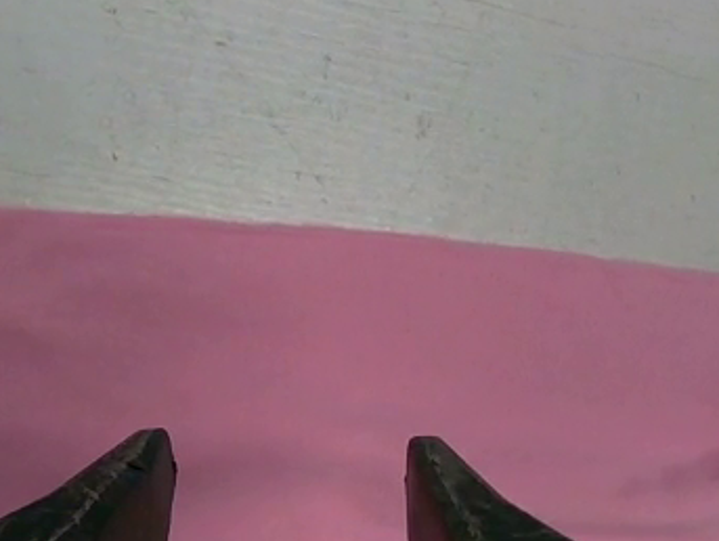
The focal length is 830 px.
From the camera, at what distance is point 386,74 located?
24.4 centimetres

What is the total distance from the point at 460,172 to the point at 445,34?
0.133 ft

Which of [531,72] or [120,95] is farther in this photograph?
[531,72]

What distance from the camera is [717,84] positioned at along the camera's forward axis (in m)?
0.286

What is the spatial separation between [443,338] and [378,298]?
0.023 meters

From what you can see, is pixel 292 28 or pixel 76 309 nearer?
pixel 76 309

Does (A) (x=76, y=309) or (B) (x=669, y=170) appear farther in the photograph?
(B) (x=669, y=170)

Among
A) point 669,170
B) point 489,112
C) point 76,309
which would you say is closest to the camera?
point 76,309

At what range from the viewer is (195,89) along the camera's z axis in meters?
0.224

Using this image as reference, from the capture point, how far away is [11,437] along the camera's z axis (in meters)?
0.200

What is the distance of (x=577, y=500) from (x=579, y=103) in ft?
0.406

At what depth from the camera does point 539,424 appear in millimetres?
253

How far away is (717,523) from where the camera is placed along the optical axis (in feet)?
0.899

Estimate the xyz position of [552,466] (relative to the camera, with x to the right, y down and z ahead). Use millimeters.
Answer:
(60, 61, 253)

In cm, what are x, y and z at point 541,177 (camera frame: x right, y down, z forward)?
(5.6, -2.8, 26.0)

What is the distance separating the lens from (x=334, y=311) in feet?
0.764

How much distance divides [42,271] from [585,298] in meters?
0.161

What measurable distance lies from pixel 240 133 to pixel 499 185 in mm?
80

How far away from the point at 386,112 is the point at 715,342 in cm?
13.6

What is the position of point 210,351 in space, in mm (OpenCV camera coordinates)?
(-40, 22, 220)

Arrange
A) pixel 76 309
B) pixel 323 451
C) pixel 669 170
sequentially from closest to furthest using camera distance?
1. pixel 76 309
2. pixel 323 451
3. pixel 669 170

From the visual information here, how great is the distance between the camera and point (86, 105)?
0.214m

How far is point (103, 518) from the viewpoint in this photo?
0.101 metres
